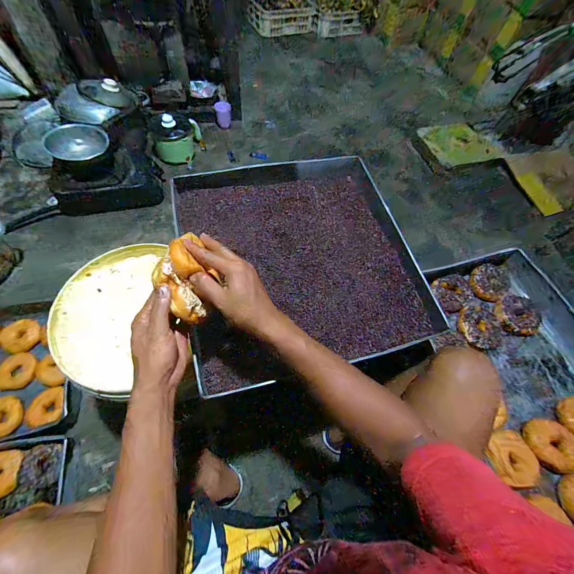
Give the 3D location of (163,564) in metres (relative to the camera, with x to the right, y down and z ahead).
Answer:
(-0.134, 0.301, 0.302)

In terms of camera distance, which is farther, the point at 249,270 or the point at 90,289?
the point at 90,289

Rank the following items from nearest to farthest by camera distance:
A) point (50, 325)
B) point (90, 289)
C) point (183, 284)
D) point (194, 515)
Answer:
point (183, 284) → point (194, 515) → point (50, 325) → point (90, 289)

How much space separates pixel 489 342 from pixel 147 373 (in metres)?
0.724

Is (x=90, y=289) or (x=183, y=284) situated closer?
(x=183, y=284)

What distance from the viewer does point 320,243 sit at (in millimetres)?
608

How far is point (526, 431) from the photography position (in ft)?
1.901

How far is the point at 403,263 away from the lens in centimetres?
58.5

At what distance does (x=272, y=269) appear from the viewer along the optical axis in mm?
570

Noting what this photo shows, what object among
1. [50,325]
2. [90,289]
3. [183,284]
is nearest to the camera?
[183,284]

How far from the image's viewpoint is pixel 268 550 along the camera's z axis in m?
0.405

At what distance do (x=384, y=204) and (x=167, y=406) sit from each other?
1.861 ft

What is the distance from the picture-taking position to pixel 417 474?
33.7 cm

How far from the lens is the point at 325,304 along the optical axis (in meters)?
0.546

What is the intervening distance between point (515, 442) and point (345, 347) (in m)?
0.418

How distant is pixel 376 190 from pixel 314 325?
0.350 m

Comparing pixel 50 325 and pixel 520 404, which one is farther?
pixel 520 404

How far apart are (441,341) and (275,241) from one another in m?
0.431

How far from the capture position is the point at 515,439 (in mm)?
570

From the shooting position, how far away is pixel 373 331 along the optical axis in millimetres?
537

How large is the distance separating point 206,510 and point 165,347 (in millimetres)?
331

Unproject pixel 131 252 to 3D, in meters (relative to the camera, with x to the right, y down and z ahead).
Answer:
(-0.353, -0.077, 0.632)

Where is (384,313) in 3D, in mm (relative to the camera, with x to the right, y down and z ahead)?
(194, 52, 553)
